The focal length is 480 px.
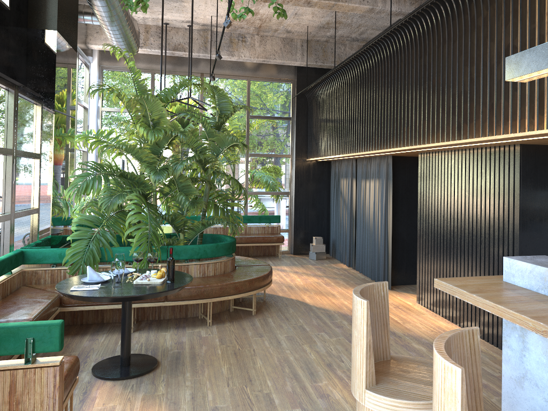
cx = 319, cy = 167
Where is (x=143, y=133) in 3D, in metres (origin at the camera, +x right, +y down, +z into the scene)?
(-2.23, -0.43, 6.01)

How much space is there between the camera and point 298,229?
10.2 meters

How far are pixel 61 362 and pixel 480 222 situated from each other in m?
4.01

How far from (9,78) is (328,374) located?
13.9 feet

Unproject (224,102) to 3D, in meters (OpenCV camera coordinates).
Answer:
(-1.30, -0.89, 6.51)

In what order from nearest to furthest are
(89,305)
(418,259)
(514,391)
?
(514,391)
(89,305)
(418,259)

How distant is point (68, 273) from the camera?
504cm

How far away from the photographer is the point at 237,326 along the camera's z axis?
5283 millimetres

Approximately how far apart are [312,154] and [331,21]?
111 inches

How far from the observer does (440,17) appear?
4.93 meters

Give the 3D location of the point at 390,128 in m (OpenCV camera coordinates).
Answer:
(0.92, -0.50, 6.18)

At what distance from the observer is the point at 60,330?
2656 millimetres

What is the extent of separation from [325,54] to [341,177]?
2.53 metres

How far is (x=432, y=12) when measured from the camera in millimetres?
5017

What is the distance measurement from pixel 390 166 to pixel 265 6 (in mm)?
3312

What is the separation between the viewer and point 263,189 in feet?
33.5

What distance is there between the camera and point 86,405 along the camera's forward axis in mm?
3432

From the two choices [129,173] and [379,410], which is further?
[129,173]

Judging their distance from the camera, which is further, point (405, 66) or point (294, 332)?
point (405, 66)

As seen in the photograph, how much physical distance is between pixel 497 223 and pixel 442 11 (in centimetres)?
225

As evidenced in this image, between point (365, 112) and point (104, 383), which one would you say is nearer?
point (104, 383)

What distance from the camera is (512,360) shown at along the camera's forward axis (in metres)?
2.89

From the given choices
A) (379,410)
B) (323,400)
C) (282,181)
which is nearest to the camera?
(379,410)
